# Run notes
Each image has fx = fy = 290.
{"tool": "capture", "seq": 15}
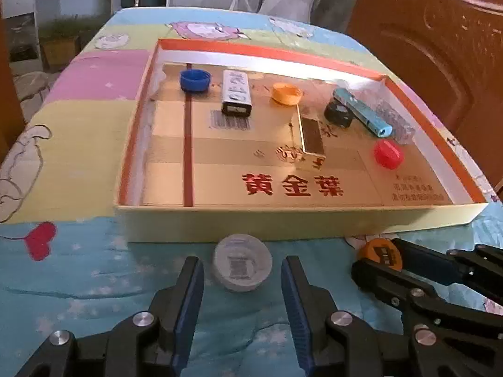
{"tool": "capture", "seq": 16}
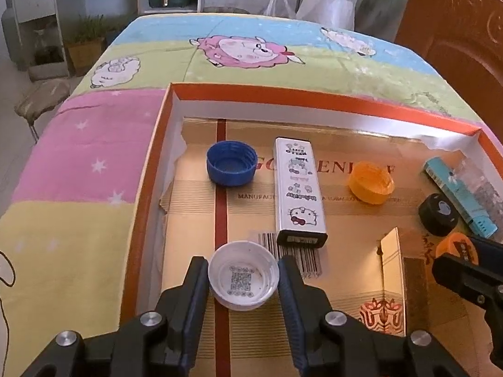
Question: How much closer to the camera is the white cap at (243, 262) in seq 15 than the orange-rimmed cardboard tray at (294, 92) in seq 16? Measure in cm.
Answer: 4.4

